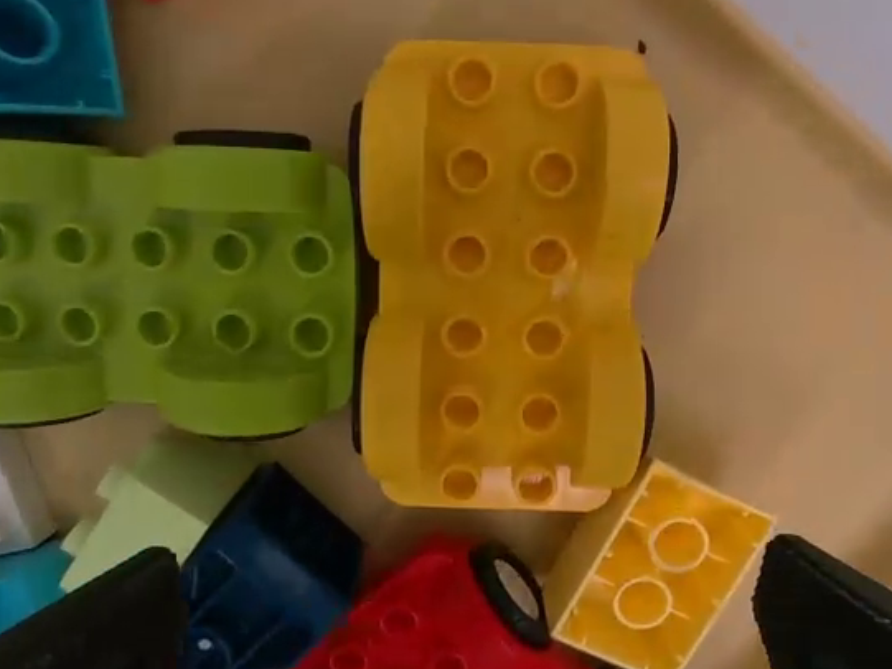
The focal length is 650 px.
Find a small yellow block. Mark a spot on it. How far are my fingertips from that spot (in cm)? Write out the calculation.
Where the fingertips would meet: at (470, 577), depth ≈ 9.5 cm
Small yellow block: at (660, 569), depth ≈ 14.4 cm
Ahead = object depth - fingertip depth = 14.4 - 9.5 = 4.9 cm
Right of the fingertips ≈ 4.3 cm
Down from the fingertips ≈ 1.6 cm
Straight-line distance = √(ahead² + right² + down²) = √(4.9² + 4.3² + 1.6²) = 6.7 cm
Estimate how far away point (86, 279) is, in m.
0.128
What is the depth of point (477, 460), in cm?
13.8
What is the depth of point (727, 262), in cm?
15.0
